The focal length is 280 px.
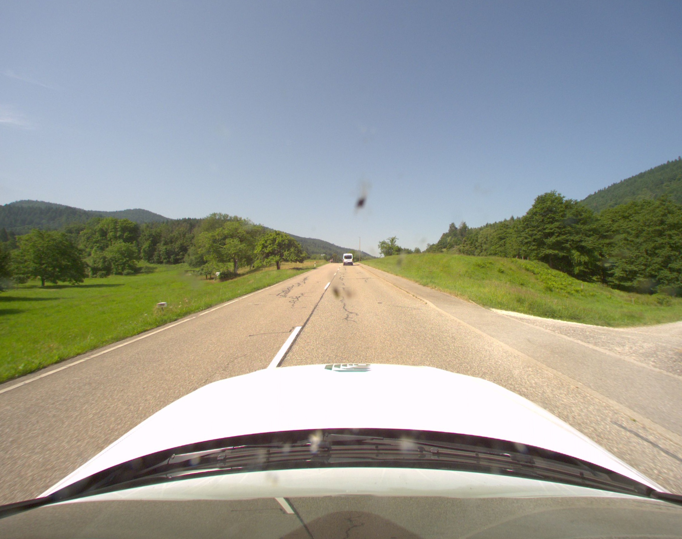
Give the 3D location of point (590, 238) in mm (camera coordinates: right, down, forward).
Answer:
(49050, -5972, 54588)

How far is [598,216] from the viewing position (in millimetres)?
58242

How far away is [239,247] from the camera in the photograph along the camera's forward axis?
52.6 metres

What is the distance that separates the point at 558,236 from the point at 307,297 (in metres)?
61.7

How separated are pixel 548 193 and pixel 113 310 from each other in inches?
3149

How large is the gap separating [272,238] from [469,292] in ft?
114

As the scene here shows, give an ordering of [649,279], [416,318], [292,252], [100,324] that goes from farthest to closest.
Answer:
[649,279]
[292,252]
[100,324]
[416,318]

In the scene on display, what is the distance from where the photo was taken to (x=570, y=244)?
179 feet

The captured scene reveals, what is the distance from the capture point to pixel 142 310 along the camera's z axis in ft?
81.0

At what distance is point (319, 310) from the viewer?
851 centimetres

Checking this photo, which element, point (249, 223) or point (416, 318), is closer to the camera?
point (416, 318)

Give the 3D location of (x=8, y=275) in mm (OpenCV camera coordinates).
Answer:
(-50510, 829, 43260)

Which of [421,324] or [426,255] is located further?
[426,255]

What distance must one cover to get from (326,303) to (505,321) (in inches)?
212

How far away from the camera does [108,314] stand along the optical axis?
79.7 ft

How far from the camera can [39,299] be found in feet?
144

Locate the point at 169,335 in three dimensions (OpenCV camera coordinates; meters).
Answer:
(-3.88, 1.47, 6.48)

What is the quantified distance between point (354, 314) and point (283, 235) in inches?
1399

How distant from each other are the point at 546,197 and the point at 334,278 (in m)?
60.7

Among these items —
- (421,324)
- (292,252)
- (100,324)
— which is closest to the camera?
(421,324)

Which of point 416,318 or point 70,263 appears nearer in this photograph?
point 416,318

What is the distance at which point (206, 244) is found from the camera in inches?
2035

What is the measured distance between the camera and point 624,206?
202 feet
